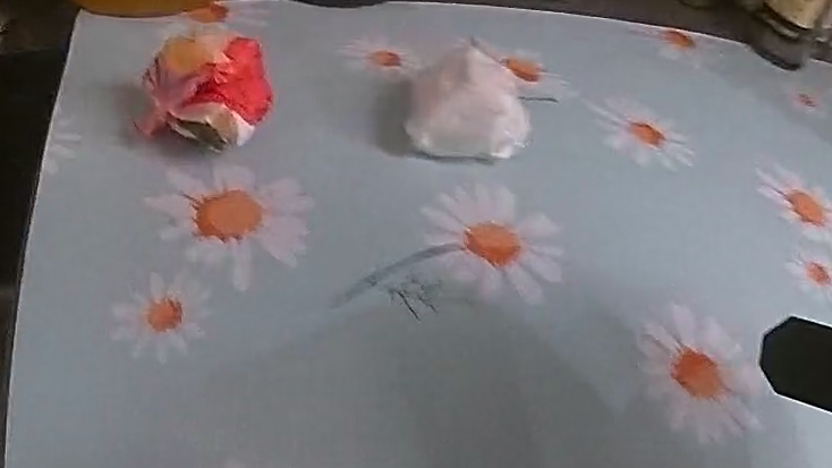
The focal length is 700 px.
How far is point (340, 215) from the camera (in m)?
0.279
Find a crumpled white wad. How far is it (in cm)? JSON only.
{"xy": [466, 108], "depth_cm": 28.5}
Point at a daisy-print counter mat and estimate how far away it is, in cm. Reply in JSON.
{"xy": [381, 397], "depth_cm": 23.6}
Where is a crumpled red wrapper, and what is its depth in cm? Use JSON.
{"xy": [205, 91], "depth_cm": 26.0}
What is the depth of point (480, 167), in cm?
30.8
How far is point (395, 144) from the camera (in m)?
0.309
